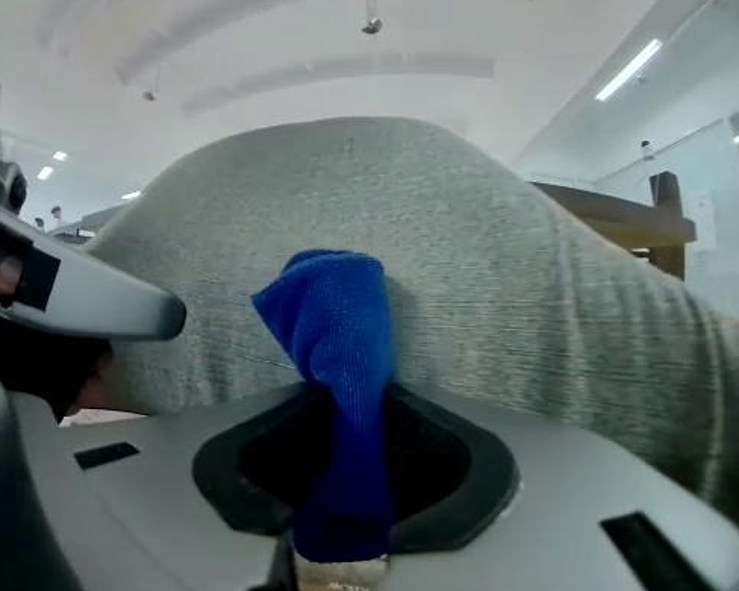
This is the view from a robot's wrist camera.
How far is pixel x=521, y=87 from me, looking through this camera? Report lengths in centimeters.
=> 179.7
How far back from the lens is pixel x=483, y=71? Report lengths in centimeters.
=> 228.7
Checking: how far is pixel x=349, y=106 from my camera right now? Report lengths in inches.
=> 130.4
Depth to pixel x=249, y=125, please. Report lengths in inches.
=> 139.6
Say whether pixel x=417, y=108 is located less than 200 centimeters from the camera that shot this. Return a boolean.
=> false
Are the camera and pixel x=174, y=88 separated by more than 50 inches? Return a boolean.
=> true
